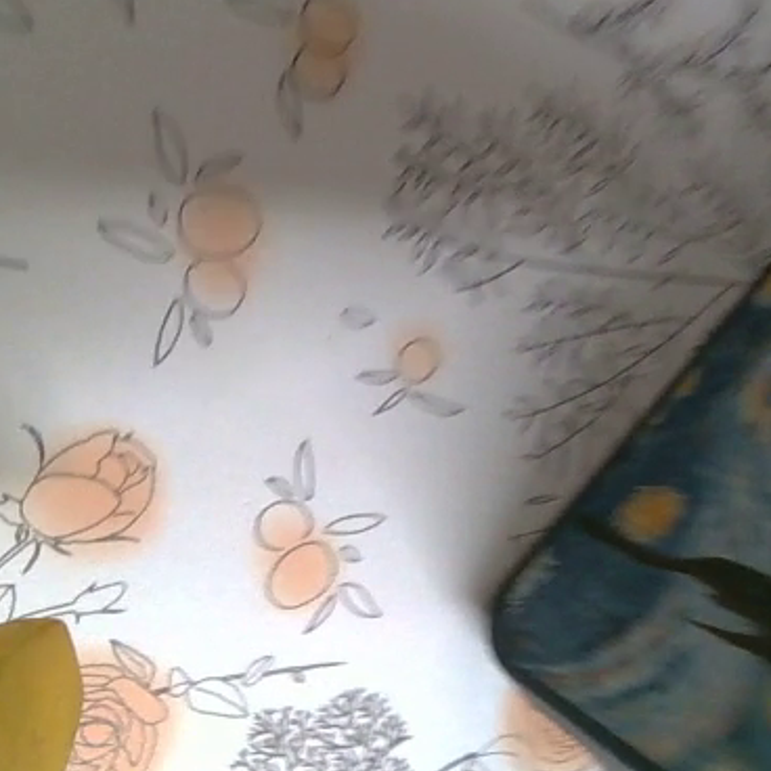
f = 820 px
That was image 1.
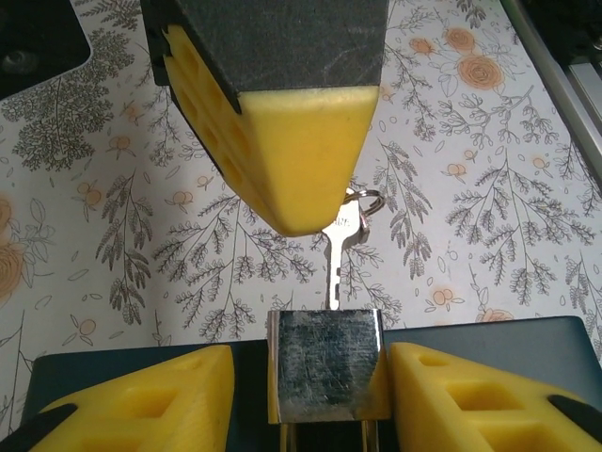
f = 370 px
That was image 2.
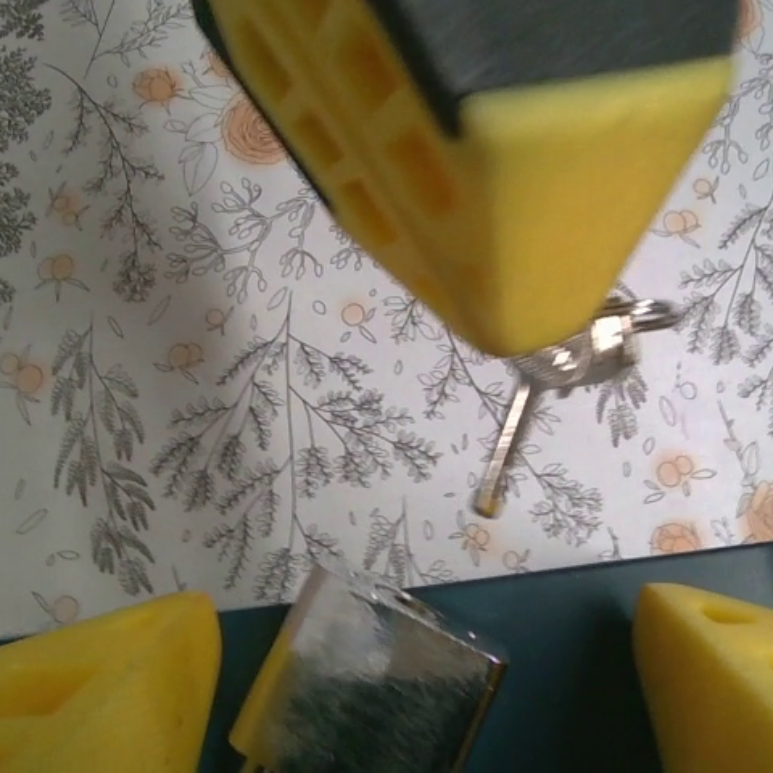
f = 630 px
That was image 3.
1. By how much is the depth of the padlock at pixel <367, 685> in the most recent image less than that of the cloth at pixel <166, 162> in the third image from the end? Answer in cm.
3 cm.
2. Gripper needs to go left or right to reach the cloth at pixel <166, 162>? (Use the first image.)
Left.
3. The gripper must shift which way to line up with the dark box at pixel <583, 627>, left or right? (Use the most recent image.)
Right.
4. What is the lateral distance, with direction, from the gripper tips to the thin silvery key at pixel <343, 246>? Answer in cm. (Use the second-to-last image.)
Right by 1 cm.
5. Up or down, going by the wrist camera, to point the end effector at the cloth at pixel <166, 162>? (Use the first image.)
Up.
